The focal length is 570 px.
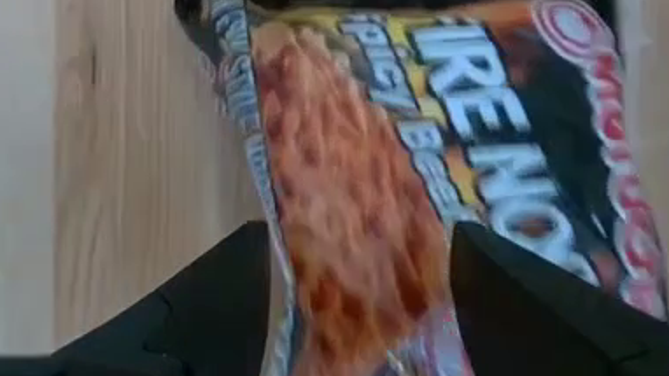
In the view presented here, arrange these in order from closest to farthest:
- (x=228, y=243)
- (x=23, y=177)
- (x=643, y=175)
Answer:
(x=228, y=243) → (x=23, y=177) → (x=643, y=175)

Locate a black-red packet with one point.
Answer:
[445,182]

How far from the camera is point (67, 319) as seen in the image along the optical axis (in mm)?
153

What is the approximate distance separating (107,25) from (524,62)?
109mm

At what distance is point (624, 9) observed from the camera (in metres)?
0.18

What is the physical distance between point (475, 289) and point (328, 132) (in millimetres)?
46

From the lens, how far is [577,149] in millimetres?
132

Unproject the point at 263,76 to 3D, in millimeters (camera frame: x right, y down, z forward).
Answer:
(-16, -25, 122)

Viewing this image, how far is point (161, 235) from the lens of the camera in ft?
0.52

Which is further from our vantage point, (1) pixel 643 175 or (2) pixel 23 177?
(1) pixel 643 175

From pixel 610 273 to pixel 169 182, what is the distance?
11.3 cm

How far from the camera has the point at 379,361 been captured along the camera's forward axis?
11.6 centimetres

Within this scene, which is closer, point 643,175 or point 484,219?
point 484,219

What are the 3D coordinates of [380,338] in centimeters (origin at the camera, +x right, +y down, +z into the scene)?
(0.9, 3.0, 11.6)

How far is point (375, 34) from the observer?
12.7 cm

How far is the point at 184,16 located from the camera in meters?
0.14

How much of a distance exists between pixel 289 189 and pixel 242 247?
1.20 inches

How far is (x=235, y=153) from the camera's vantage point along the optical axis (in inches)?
6.27
